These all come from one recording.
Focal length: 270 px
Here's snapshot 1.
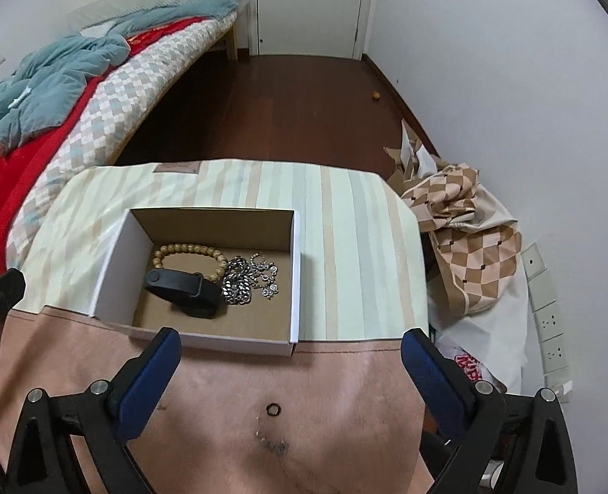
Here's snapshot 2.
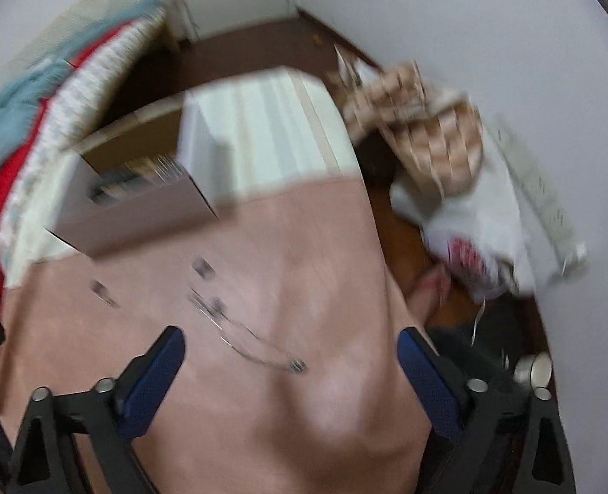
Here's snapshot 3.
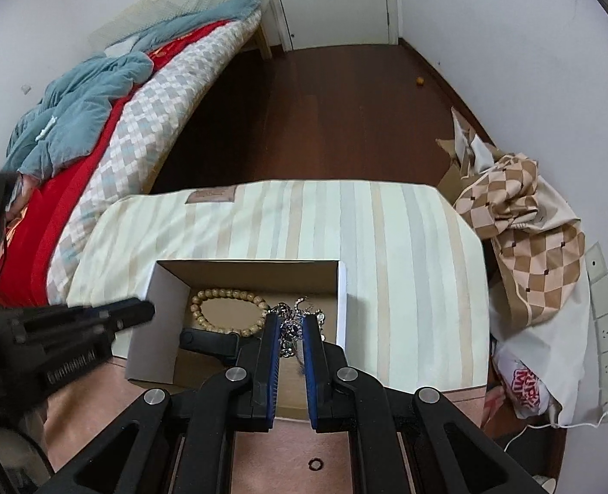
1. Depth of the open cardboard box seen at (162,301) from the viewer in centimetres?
Somewhere near 22.9 cm.
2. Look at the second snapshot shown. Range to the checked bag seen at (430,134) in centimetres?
Close to 58.4 cm.
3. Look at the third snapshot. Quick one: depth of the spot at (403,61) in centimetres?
Depth: 139.3 cm.
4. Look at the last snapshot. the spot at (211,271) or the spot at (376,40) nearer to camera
Going with the spot at (211,271).
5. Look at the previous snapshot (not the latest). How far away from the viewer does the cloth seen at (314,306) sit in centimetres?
Roughly 20.4 cm.
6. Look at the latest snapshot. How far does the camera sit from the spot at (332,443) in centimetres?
It's 18.6 cm away.
